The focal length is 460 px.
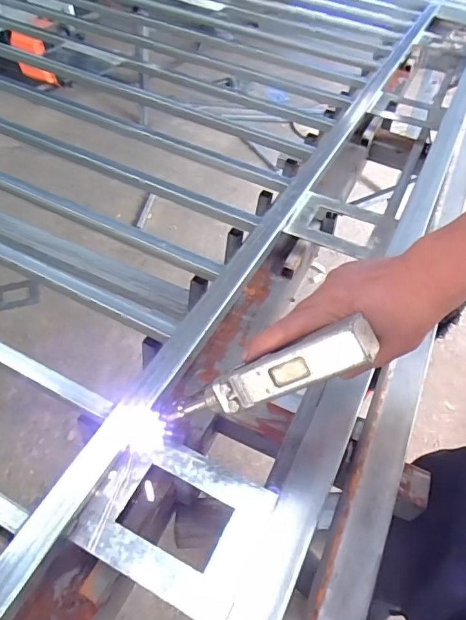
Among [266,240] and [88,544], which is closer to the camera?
[88,544]

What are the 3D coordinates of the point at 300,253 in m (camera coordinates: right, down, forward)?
(0.103, -0.087, 0.705)

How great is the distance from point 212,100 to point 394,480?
82.6cm

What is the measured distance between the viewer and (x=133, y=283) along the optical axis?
77.4cm

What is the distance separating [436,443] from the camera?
140.2cm

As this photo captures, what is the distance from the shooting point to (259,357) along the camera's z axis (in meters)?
0.375

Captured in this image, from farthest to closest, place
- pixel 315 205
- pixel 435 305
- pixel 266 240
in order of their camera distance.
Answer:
pixel 315 205
pixel 266 240
pixel 435 305

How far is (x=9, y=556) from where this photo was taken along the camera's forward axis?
367 mm

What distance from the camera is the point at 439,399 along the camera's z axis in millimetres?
1499

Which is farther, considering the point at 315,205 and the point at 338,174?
the point at 338,174

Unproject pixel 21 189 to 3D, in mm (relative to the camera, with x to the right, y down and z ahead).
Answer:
(-313, -178, 681)

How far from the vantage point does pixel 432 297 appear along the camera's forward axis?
0.344 m

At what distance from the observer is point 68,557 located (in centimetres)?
43.0

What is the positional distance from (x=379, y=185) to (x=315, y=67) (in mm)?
1379

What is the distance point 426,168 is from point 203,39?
0.663m

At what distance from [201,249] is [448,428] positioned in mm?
1130

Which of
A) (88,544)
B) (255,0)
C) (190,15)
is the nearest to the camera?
(88,544)

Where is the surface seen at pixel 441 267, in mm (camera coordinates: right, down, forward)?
(154, -32, 339)

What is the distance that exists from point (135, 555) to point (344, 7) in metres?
1.510

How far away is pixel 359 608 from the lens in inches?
15.29

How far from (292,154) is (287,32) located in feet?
1.695

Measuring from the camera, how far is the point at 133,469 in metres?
0.432

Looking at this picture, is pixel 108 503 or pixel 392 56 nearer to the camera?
pixel 108 503
